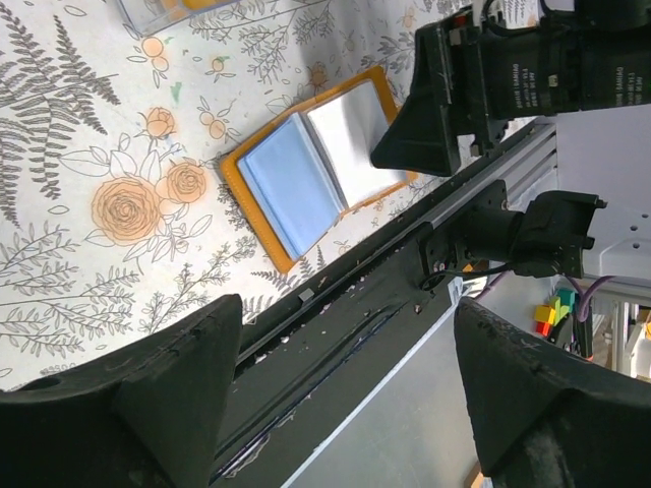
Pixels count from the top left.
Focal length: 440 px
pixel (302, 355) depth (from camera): 15 inches.
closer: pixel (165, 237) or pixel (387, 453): Pixel (165, 237).
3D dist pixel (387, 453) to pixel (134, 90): 17 inches.
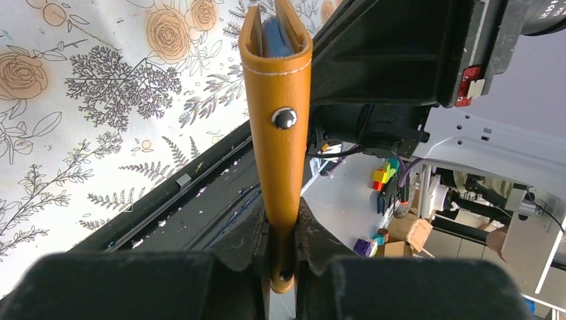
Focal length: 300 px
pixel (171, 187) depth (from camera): 11 inches.
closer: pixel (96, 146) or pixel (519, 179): Pixel (96, 146).
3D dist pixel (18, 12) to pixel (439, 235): 210 inches.
